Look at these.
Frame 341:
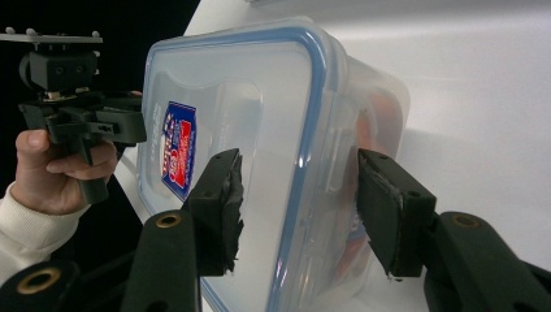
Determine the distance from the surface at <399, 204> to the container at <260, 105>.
5.9 centimetres

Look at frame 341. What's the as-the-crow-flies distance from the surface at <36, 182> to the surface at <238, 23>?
27.9 centimetres

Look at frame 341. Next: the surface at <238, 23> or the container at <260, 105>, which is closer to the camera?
the container at <260, 105>

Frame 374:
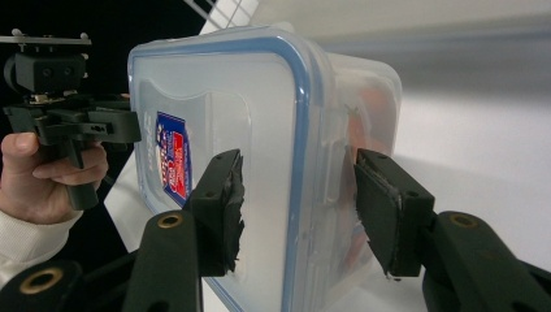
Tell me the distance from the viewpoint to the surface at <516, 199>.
13.1 centimetres

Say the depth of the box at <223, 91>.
12.0 centimetres

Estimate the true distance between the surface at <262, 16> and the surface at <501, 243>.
36.4 centimetres

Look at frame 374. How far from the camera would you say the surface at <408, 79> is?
19.2 centimetres

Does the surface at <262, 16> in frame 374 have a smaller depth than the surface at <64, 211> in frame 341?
no

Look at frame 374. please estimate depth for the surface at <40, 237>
29.7 centimetres

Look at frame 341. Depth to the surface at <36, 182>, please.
27.2 centimetres

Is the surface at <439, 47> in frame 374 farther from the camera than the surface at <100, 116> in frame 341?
no

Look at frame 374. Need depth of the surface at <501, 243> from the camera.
6.1 centimetres

